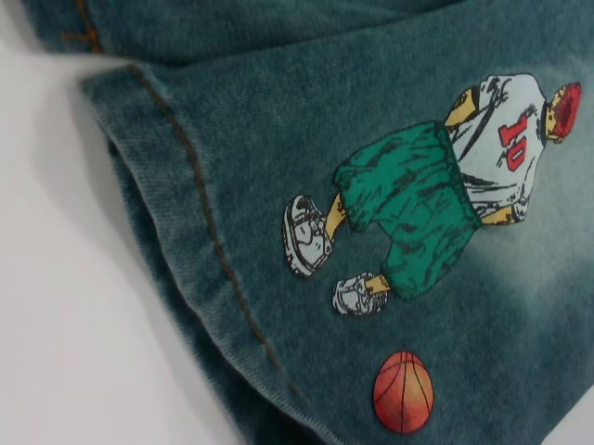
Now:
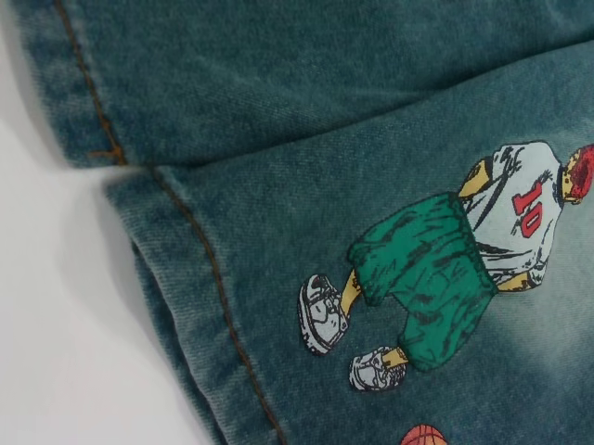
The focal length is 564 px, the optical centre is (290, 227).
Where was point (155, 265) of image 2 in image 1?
[134, 164]
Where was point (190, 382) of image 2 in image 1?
[173, 295]
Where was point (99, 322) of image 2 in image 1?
[73, 225]
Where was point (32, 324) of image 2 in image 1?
out of view
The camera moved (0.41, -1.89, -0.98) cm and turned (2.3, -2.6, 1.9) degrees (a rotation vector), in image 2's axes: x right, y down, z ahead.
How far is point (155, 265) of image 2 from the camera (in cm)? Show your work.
Same point in image 1: (134, 164)
Lens distortion: small
Without the rotation = (134, 164) rotated by (-2.3, 2.6, -1.9) degrees = (160, 192)
Shift in y = 192 − 265 = -73 px
Pixels from centre = 192 − 227 = -35 px
Depth = (focal length × move down − pixels from centre × move ahead) ÷ shift = (564 × (-1.89) − (-35) × (-0.98)) ÷ (-73) = (-1065.96 − 34.3) ÷ (-73) = -1100.26 ÷ (-73) = 15.1 cm
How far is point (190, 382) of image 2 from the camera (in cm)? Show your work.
Same point in image 1: (173, 295)
Lens distortion: small
Without the rotation = (173, 295) rotated by (-2.3, 2.6, -1.9) degrees = (202, 321)
Shift in y = 321 − 382 = -61 px
Pixels from centre = 321 − 227 = 94 px
Depth = (focal length × move down − pixels from centre × move ahead) ÷ shift = (564 × (-1.89) − 94 × (-0.98)) ÷ (-61) = (-1065.96 − (-92.12)) ÷ (-61) = -973.84 ÷ (-61) = 16.0 cm
